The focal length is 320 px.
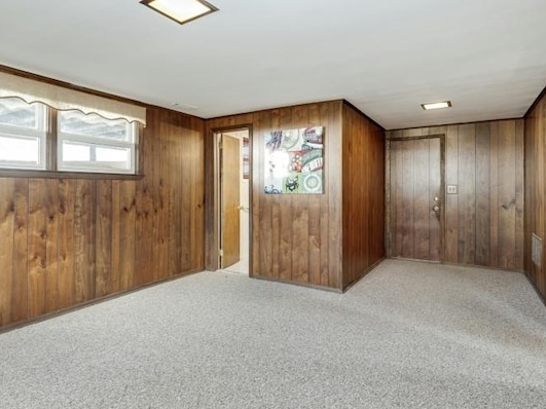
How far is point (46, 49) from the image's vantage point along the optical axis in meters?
2.58

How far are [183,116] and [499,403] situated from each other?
451 cm

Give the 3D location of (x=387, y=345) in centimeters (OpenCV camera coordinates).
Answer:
(89, 110, 248)

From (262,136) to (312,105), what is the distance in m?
0.80

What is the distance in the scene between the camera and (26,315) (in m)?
3.09

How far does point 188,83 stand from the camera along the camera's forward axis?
3.35 m

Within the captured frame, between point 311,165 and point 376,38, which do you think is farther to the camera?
point 311,165

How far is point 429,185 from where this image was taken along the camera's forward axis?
5.34 m

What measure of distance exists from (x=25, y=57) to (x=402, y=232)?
5410 millimetres

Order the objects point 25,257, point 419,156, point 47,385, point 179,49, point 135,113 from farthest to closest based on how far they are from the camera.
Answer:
1. point 419,156
2. point 135,113
3. point 25,257
4. point 179,49
5. point 47,385

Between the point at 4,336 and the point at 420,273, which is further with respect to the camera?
the point at 420,273

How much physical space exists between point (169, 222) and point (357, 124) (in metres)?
2.86

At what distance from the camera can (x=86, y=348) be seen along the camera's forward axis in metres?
2.57

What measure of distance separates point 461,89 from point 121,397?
158 inches

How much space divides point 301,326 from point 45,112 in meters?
3.15

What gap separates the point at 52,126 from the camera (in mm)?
3276

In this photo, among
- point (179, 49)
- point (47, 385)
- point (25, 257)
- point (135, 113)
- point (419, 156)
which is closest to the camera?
point (47, 385)

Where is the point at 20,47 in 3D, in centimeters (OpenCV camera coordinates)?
(-190, -118, 256)

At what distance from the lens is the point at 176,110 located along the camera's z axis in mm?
4495

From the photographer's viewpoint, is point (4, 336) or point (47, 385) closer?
point (47, 385)

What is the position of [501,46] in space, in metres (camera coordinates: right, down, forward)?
(1.72, -1.19, 2.36)

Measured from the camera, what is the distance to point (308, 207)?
4044mm

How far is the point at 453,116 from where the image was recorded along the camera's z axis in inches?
181
